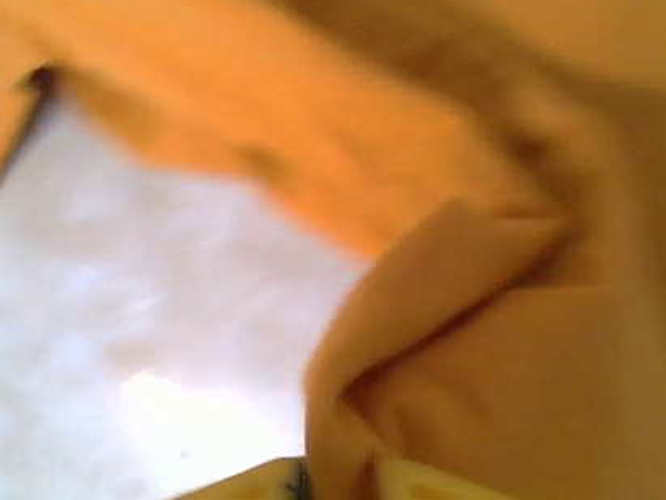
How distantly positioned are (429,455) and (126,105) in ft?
0.551

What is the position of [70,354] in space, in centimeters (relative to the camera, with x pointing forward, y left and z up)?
(24.3, 10.0, -4.0)

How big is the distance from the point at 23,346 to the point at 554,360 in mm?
200

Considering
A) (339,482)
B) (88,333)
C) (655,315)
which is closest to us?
(339,482)

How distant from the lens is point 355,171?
187 millimetres

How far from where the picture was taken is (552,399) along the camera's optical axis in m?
0.154

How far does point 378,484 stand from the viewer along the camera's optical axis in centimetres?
8.4

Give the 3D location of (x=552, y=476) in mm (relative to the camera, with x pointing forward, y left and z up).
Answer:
(150, -52, -53)

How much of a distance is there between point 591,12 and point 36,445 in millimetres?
247

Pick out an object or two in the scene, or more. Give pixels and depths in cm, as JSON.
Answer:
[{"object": "t-shirt", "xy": [468, 339], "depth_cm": 15.3}]

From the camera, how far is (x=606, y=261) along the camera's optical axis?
0.547 feet

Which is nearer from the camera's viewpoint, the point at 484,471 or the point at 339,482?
the point at 339,482

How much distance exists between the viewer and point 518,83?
0.610ft

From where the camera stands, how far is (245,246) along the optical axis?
0.220 m

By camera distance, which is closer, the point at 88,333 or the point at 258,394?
the point at 258,394

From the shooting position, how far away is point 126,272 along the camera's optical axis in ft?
0.775

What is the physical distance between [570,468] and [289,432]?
0.306ft

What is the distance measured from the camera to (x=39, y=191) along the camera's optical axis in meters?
0.252
